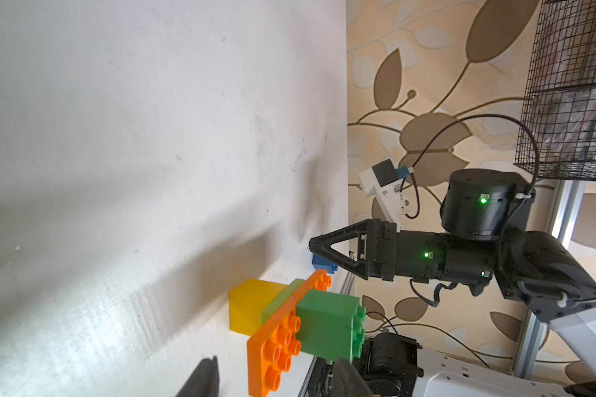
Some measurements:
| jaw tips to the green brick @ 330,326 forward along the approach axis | 6 centimeters |
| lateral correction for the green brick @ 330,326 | Right |
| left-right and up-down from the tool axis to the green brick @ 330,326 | 3 centimeters to the right, 4 centimeters down |
